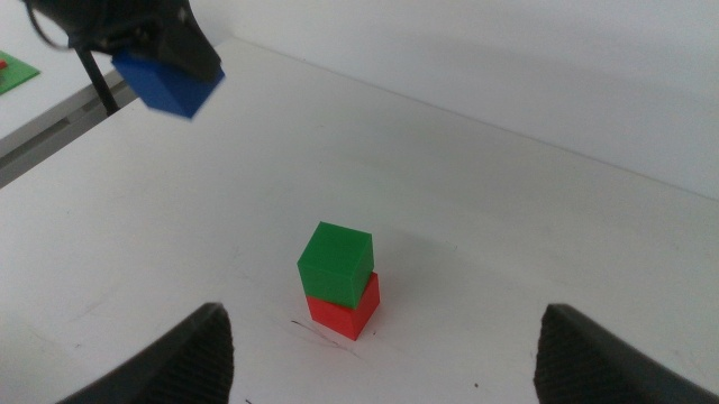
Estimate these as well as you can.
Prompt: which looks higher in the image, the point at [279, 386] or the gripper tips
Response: the gripper tips

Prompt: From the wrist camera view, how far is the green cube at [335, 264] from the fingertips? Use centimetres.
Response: roughly 29.8 centimetres

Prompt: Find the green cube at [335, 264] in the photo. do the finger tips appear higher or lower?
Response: lower

